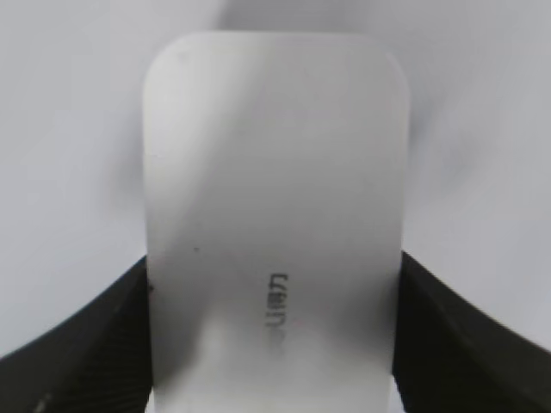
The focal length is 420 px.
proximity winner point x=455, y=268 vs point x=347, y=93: point x=347, y=93
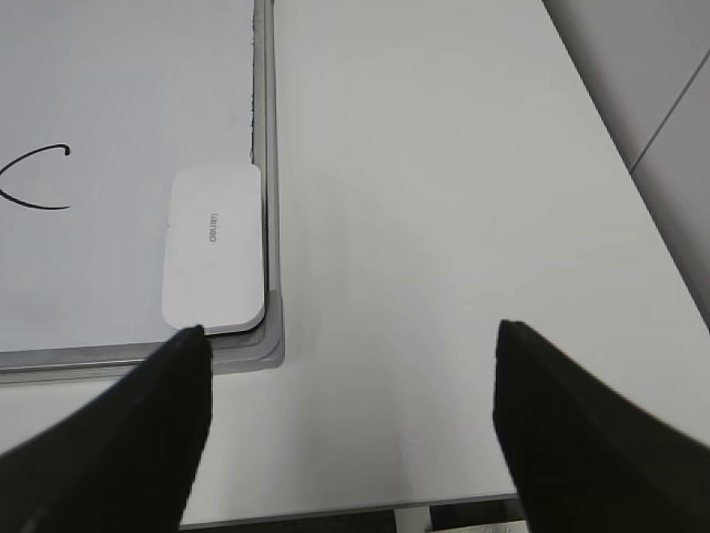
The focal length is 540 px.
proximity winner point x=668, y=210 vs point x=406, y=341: point x=406, y=341
